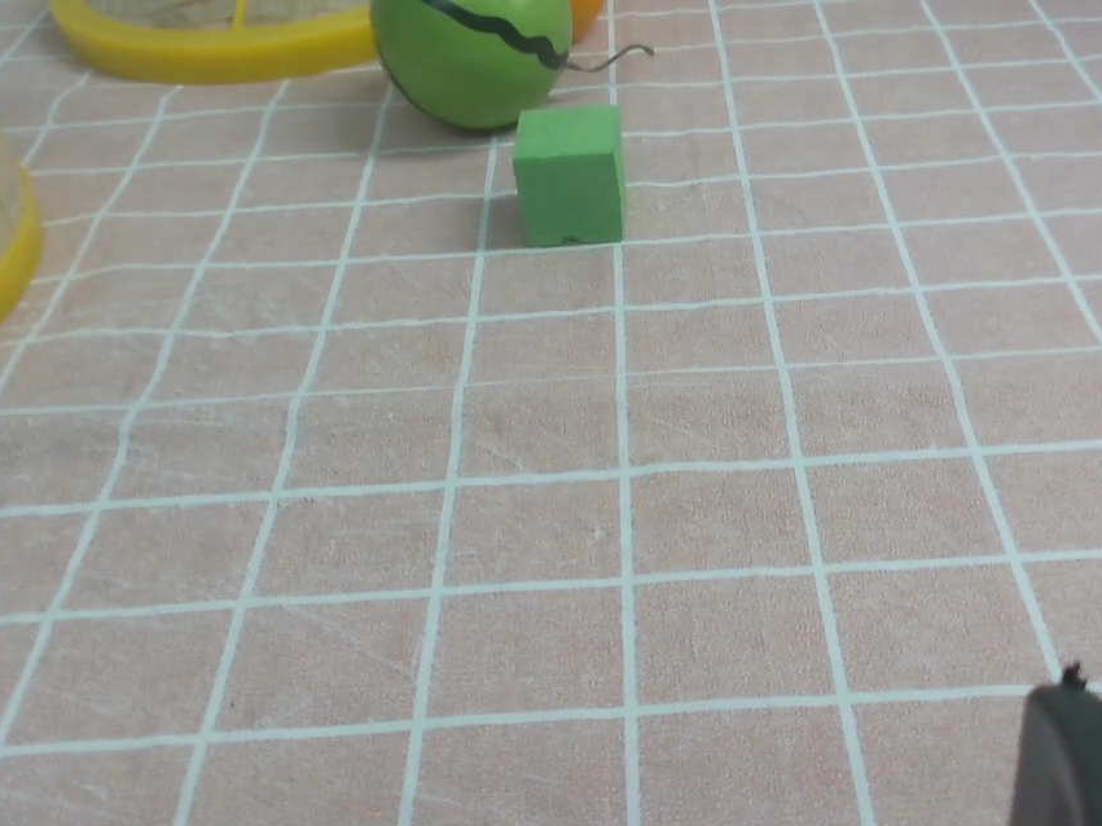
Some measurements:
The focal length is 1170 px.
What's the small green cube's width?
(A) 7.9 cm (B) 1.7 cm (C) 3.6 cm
C
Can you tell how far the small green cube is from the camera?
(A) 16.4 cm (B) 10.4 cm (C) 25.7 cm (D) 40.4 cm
D
